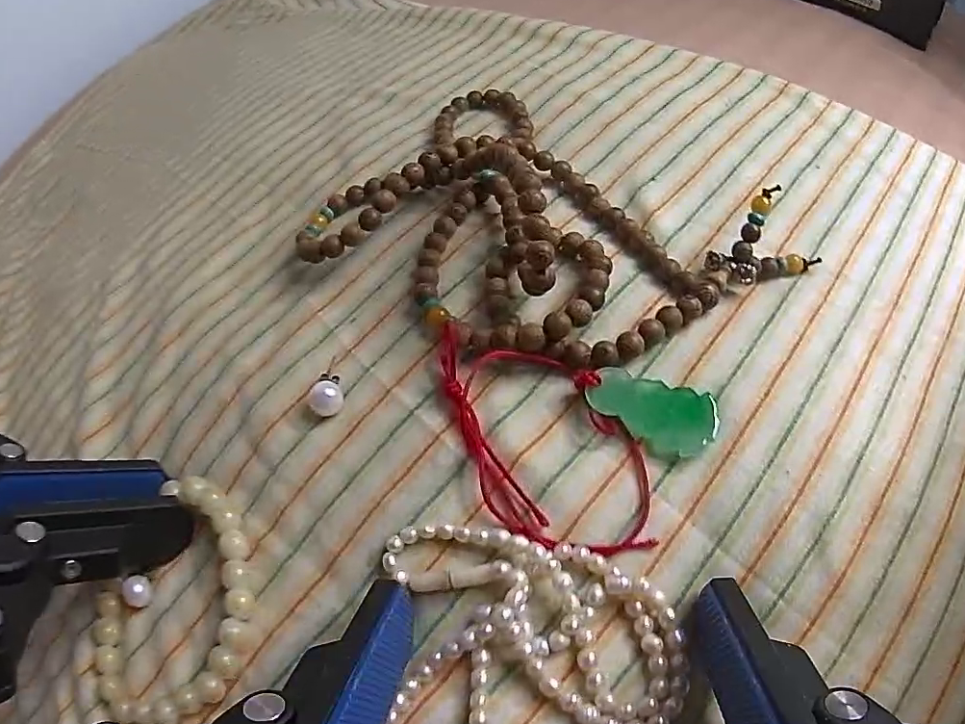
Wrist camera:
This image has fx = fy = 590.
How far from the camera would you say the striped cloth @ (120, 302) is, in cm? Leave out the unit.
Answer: 16.3
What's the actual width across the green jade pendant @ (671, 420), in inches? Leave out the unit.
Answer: 0.6
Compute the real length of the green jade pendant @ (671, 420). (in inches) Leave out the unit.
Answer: 1.2
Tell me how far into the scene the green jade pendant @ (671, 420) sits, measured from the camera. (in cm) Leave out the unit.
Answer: 13.3
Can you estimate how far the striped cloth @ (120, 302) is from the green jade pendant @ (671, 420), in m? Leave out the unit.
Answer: 0.186
